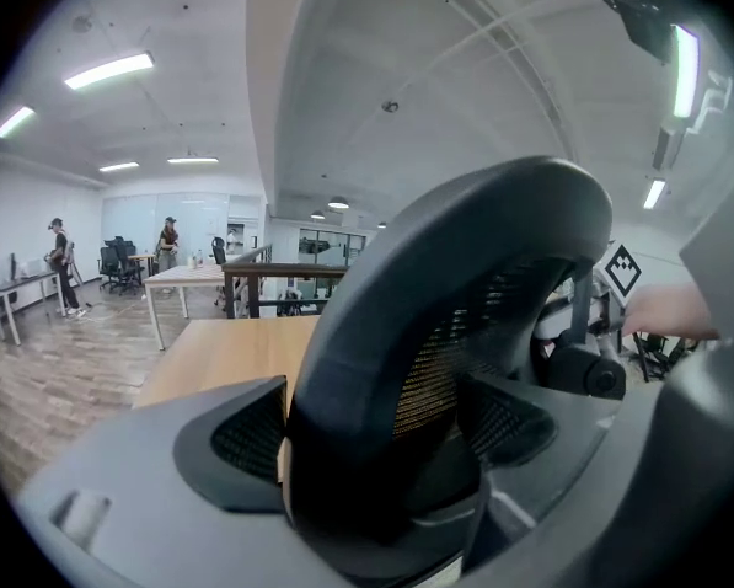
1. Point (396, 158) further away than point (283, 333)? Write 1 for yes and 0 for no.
1
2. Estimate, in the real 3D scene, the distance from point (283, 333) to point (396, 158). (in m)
4.50m
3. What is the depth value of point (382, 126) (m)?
2.61m
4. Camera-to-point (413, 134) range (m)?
2.75m
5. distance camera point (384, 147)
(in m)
3.28m
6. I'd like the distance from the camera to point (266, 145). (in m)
1.51m
